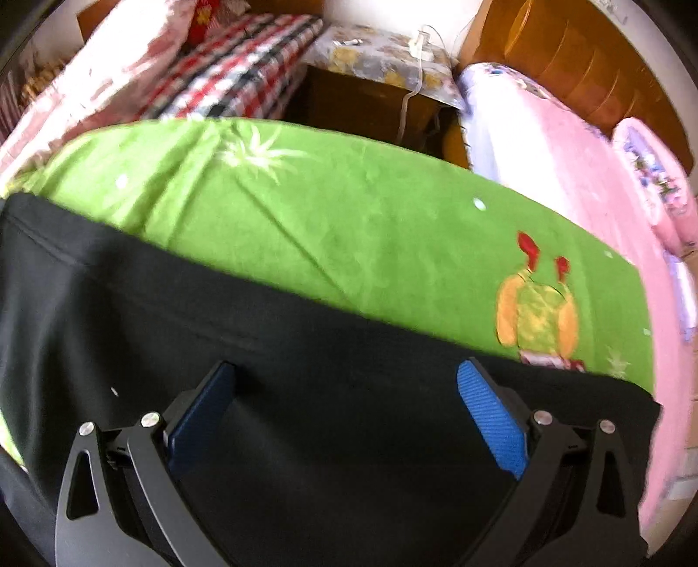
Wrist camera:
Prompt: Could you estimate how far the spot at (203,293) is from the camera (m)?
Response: Depth: 0.118 m.

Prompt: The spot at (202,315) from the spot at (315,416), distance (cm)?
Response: I get 7.0 cm.

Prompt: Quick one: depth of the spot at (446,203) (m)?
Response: 0.165 m from the camera.

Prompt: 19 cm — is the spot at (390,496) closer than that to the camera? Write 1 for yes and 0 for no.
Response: 1

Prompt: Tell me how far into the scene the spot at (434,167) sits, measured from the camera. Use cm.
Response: The camera is 17.4 cm from the spot at (434,167).

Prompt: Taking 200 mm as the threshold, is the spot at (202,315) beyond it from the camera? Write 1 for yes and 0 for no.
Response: 0

